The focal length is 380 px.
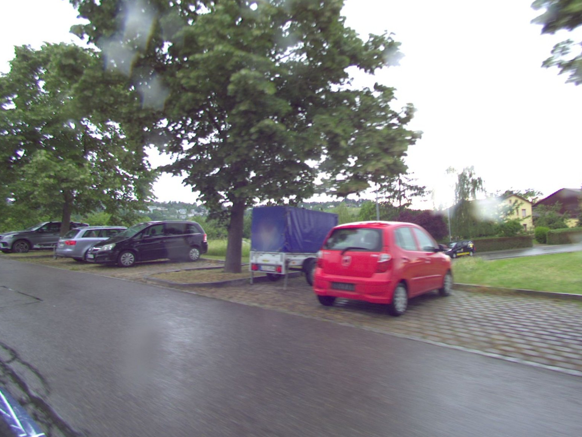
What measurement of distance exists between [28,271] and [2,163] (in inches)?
368

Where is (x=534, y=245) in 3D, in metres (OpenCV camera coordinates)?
(33.93, 3.67, 51.17)

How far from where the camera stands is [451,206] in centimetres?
4917

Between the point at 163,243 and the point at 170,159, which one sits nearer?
the point at 170,159

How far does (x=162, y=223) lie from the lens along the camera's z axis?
583 inches

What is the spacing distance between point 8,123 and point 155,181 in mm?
6856

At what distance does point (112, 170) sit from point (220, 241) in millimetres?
6791

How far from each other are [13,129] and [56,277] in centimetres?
956

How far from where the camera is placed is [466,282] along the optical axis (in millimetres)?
8985

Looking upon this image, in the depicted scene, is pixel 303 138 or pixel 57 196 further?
pixel 57 196

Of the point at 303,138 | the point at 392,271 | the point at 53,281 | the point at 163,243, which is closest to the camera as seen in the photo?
the point at 392,271

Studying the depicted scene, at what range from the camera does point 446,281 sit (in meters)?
7.65

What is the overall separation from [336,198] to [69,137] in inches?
677

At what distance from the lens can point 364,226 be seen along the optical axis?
6332 mm

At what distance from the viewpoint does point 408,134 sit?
318 inches

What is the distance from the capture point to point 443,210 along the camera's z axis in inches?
1940

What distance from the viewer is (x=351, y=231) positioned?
643 centimetres

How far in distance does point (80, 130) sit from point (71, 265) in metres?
7.58

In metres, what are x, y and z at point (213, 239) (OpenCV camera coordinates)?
(-3.97, 1.07, 19.51)

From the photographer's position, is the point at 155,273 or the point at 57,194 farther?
the point at 57,194

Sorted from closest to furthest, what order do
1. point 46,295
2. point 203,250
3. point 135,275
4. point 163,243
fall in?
point 46,295 < point 135,275 < point 163,243 < point 203,250

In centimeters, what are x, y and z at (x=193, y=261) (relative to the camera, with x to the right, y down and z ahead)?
(-390, 167, 1537)

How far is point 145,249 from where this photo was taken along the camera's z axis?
45.5 ft
